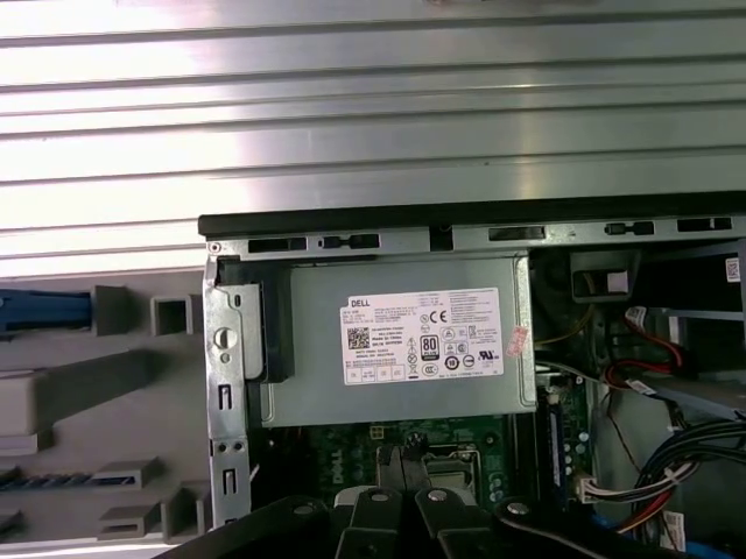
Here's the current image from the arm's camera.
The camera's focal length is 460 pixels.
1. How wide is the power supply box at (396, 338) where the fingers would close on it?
7.5 cm
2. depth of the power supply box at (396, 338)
22.2 cm
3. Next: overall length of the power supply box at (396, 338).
11.2 cm
